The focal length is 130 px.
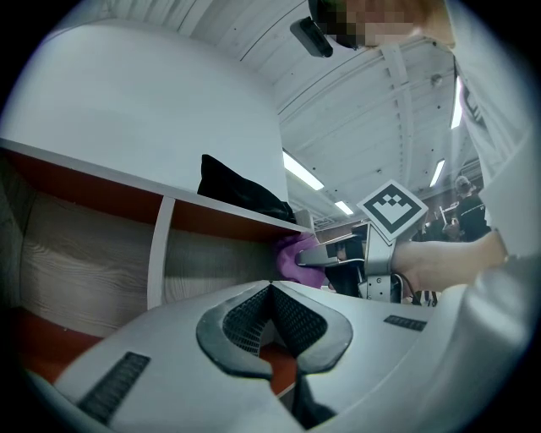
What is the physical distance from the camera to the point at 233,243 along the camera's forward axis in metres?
0.279

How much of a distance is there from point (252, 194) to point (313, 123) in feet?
6.143

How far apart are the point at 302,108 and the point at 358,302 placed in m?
1.919

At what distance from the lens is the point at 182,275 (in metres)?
0.188

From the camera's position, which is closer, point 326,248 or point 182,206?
point 182,206

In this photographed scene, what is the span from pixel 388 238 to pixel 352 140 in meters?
2.363

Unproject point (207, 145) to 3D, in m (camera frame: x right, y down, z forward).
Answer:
(-0.172, -0.194, 0.305)

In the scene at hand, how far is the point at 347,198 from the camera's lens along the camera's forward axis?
135.42 inches

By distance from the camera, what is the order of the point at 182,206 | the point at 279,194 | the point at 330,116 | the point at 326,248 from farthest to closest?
the point at 330,116 → the point at 279,194 → the point at 326,248 → the point at 182,206

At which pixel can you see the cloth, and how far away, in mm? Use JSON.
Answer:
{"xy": [291, 253], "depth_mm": 220}

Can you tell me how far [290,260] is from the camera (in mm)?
211

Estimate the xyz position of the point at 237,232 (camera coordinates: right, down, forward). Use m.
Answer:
(-0.061, 0.031, 0.229)

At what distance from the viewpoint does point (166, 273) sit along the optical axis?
17.0 cm

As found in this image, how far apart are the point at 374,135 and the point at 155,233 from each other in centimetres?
265.2

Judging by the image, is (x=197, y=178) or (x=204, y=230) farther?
(x=197, y=178)

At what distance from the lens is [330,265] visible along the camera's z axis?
0.160m

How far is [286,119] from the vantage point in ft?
4.788

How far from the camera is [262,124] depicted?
0.547 meters
